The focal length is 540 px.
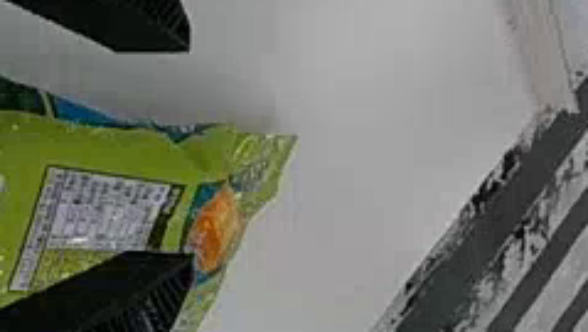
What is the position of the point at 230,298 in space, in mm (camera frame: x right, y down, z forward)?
(-47, 101, 423)

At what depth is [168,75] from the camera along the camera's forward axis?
12.83 inches

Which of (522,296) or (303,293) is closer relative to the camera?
(303,293)

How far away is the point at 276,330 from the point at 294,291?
0.038 meters

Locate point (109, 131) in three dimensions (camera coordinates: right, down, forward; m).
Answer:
(-0.084, -0.016, 0.261)

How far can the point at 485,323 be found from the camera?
8.343 feet

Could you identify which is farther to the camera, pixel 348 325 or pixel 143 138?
pixel 348 325

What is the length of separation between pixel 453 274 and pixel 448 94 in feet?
6.025

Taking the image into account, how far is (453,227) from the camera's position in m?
2.025

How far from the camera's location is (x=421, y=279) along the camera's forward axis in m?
2.026

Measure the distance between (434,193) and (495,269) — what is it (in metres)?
2.062

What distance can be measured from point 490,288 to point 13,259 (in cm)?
248.3

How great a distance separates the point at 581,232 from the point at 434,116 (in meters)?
2.871

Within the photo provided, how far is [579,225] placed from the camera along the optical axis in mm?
2817

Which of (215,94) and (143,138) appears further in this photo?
(215,94)

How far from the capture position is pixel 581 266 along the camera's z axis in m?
3.090

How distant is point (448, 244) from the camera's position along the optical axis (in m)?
2.059

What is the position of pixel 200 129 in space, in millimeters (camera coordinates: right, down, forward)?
(-54, -22, 327)

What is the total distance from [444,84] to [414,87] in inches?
1.54

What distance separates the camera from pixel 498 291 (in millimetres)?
2497

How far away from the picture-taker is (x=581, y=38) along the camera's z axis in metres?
0.584

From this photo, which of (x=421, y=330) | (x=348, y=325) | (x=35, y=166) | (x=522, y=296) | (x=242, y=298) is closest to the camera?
(x=35, y=166)

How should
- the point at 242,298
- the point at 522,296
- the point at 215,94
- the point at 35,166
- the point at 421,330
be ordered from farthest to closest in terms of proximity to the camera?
the point at 522,296 → the point at 421,330 → the point at 242,298 → the point at 215,94 → the point at 35,166
